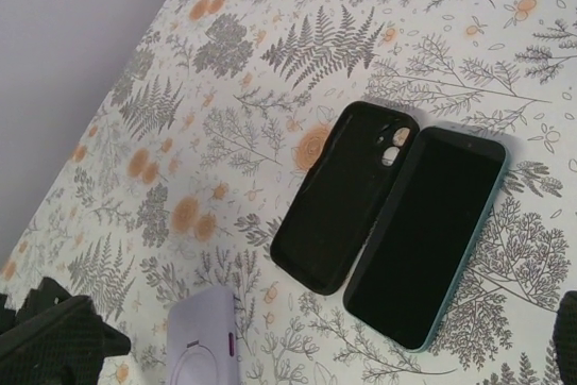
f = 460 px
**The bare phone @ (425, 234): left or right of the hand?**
right

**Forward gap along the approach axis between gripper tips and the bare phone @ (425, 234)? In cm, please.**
approximately 18.6 cm

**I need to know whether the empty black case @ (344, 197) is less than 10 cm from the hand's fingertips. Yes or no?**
no

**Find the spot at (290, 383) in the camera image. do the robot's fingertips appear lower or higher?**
higher

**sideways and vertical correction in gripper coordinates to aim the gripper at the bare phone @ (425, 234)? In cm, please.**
right 6.2 cm, then down 10.4 cm

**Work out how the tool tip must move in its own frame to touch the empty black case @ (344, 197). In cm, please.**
right 0.9 cm, then down 10.9 cm, then forward 24.4 cm

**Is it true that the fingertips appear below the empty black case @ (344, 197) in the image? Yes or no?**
yes

